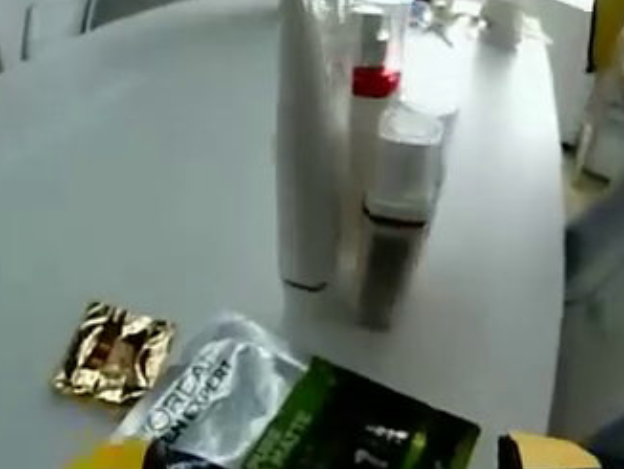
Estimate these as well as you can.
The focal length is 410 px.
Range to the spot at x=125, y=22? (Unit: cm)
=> 96.7
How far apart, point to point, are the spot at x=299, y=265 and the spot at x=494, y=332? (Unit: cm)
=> 12.6
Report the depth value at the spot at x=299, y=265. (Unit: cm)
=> 19.7
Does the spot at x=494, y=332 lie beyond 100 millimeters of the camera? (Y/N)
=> Y.
